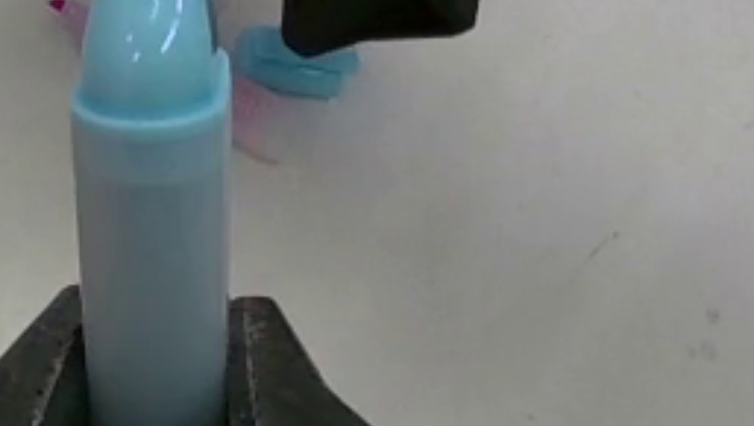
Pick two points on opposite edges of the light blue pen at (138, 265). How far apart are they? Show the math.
Real size ~ 1.4 cm
Edges: (80, 265), (227, 265)
Size in pixels = 227 - 80 = 147 px
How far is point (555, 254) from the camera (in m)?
0.44
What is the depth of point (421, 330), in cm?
40.9
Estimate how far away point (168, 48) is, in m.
0.10
